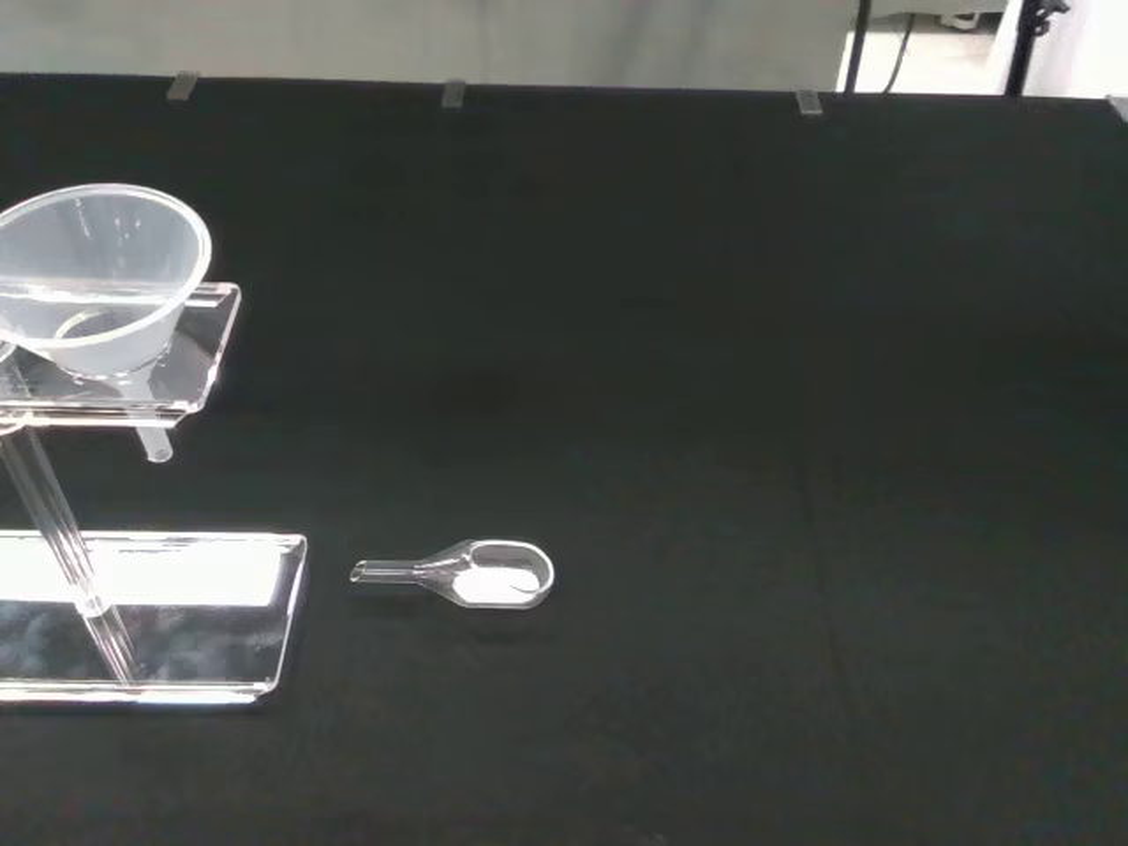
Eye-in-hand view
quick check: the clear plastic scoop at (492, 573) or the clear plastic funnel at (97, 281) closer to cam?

Looks like the clear plastic funnel.

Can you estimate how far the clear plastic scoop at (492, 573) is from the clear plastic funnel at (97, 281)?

10 in

